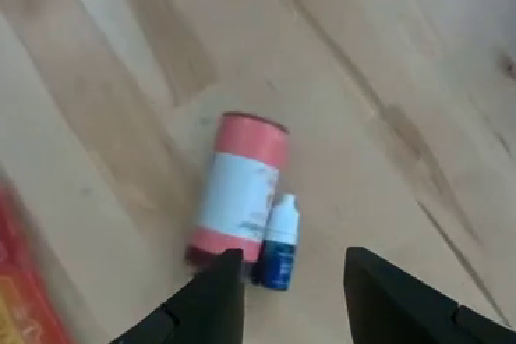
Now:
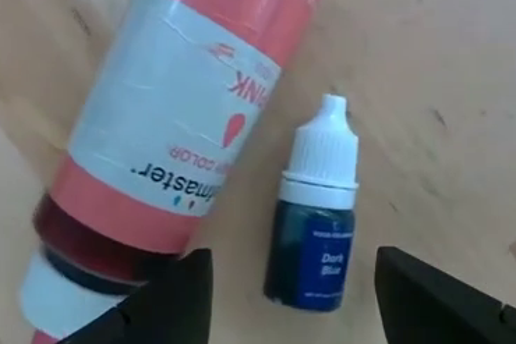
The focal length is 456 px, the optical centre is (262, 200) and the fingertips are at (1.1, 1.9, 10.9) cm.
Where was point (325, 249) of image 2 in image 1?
[282, 261]
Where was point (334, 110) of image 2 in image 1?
[289, 200]
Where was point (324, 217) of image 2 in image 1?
[282, 247]
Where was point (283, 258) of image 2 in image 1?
[263, 264]
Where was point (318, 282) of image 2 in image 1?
[279, 276]
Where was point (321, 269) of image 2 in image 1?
[280, 270]
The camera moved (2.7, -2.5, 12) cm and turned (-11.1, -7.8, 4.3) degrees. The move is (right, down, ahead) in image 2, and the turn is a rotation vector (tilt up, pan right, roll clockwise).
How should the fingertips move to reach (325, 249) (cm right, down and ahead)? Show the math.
Same point in image 1: (282, 261)
Lens distortion: small
Without the rotation = (282, 261) rotated by (11.1, 7.8, -4.3) degrees = (346, 168)
Disparity in y = 168 - 249 = -81 px
Pixels from centre = 168 - 200 = -32 px
Depth = (focal length · move down - pixels from centre · move ahead) / disparity = (456 · (-2.5) - (-32) · 12) / (-81) = (-1140 - (-384)) / (-81) = -756 / (-81) = 9.3 cm
Right of the camera = (x - centre x) · depth / focal length = (325 - 262) · 9.3 / 456 = 1.3 cm
Down from the camera = (y - centre y) · depth / focal length = (249 - 200) · 9.3 / 456 = 1.0 cm
From the fingertips = (right, down, depth) - fingertips = (1.3, 1.0, 9.3) - (1.1, 1.9, 10.9) = (0.2, -0.9, -1.6) cm
If I closed now, would that point be between the fingertips? maybe
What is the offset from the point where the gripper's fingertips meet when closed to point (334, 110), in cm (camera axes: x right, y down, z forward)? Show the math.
Same point in image 1: (289, 200)
Lens distortion: small
Without the rotation = (289, 200) rotated by (11.1, 7.8, -4.3) degrees = (350, 105)
Disparity in x = 350 - 334 = 16 px
Pixels from centre = 350 - 262 = 88 px
Depth = (focal length · move right - pixels from centre · move ahead) / disparity = (456 · 2.7 - 88 · 12) / 16 = (1231.2 - 1056) / 16 = 175.2 / 16 = 10.9 cm
Right of the camera = (x - centre x) · depth / focal length = (334 - 262) · 10.9 / 456 = 1.7 cm
Down from the camera = (y - centre y) · depth / focal length = (110 - 200) · 10.9 / 456 = -2.2 cm
From the fingertips = (right, down, depth) - fingertips = (1.7, -2.2, 10.9) - (1.1, 1.9, 10.9) = (0.6, -4.1, 0.0) cm
If I closed now, would that point be between the fingertips? no
